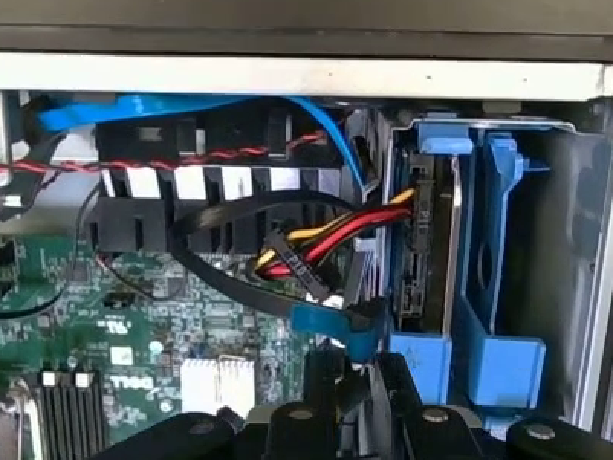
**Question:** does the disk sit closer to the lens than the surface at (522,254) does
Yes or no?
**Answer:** yes

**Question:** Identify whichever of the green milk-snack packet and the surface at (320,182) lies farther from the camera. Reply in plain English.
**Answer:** I can't tell, because I don't see any green milk-snack packet.

